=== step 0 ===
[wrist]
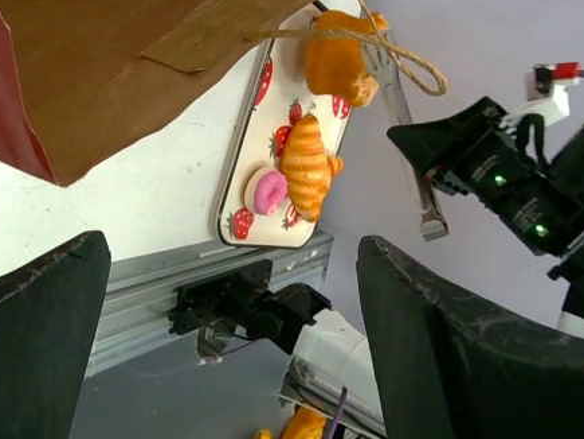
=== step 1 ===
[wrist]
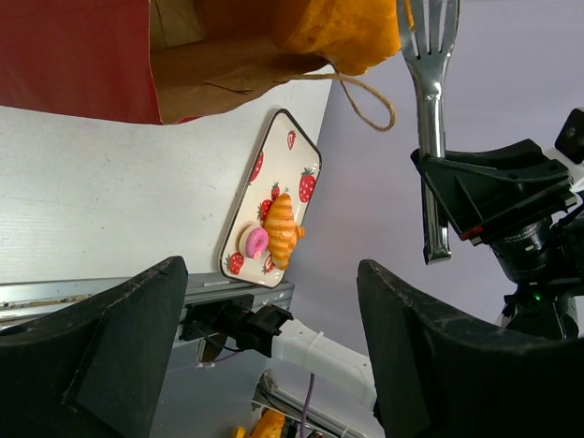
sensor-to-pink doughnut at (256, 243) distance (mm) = 738
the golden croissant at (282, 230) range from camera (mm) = 777
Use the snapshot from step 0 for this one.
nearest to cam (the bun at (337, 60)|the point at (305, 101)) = bun at (337, 60)
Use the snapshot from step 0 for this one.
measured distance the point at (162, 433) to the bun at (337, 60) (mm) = 569
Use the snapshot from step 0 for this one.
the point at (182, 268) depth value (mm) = 678
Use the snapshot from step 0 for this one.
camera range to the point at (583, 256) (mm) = 465
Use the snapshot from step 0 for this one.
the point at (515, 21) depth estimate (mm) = 773
